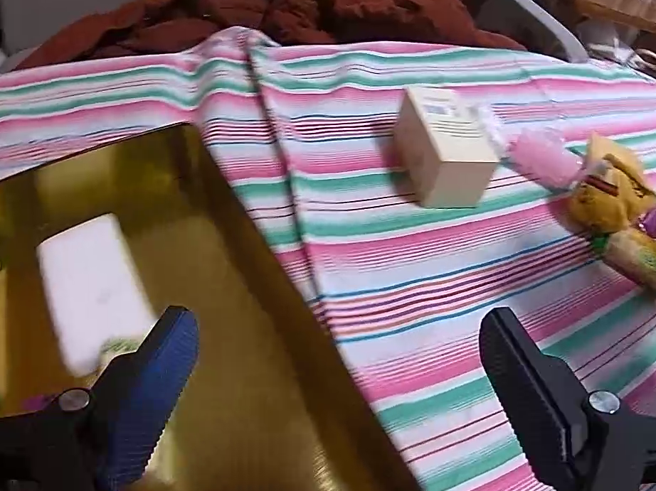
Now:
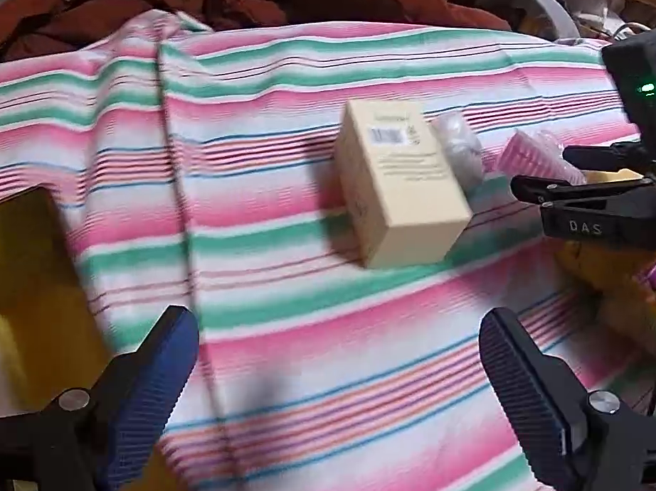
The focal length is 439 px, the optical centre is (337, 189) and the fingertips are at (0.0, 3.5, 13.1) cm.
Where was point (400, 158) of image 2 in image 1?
[446, 123]
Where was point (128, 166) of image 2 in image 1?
[234, 131]
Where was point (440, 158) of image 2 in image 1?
[476, 126]
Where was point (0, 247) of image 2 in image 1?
[122, 181]
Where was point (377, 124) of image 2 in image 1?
[428, 102]
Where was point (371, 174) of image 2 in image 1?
[426, 131]
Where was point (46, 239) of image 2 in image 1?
[167, 174]
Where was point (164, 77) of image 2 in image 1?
[257, 71]
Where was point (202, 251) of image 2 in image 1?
[301, 186]
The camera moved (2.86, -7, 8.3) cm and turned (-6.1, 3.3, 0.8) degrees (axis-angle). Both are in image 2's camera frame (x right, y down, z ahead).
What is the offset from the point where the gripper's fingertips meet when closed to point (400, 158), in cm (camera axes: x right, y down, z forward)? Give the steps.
Match in image 1: (446, 123)
Lens distortion: small
With the camera's turn undone = (446, 123) rotated by (6.1, -3.3, -0.8) degrees = (420, 74)
Shift in y = 74 − 158 = -84 px
Pixels from centre = 74 − 189 = -115 px
Depth = (focal length × move down − pixels from centre × move ahead) ÷ shift = (439 × (-7) − (-115) × 8.3) ÷ (-84) = (-3073 − (-954.5)) ÷ (-84) = -2118.5 ÷ (-84) = 25.2 cm
Right of the camera = (x − centre x) × depth ÷ focal length = (400 − 337) × 25.2 ÷ 439 = 3.6 cm
Down from the camera = (y − centre y) × depth ÷ focal length = (158 − 189) × 25.2 ÷ 439 = -1.8 cm
From the fingertips = (right, down, depth) − fingertips = (3.6, -1.8, 25.2) − (0.0, 3.5, 13.1) = (3.6, -5.3, 12.1) cm
Between the fingers? no
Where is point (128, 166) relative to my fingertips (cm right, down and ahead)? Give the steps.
Match in image 1: (234, 131)
Lens distortion: significant, but it mostly cancels in the depth
With the camera's turn undone = (234, 131) rotated by (6.1, -3.3, -0.8) degrees = (203, 83)
Shift in y = 83 − 166 = -83 px
Pixels from centre = 83 − 189 = -106 px
Depth = (focal length × move down − pixels from centre × move ahead) ÷ shift = (439 × (-7) − (-106) × 8.3) ÷ (-83) = (-3073 − (-879.8)) ÷ (-83) = -2193.2 ÷ (-83) = 26.4 cm
Right of the camera ≈ -13.7 cm
Down from the camera ≈ -1.5 cm
From the fingertips = (right, down, depth) − fingertips = (-13.7, -1.5, 26.4) − (0.0, 3.5, 13.1) = (-13.7, -5.0, 13.3) cm
Between the fingers? no
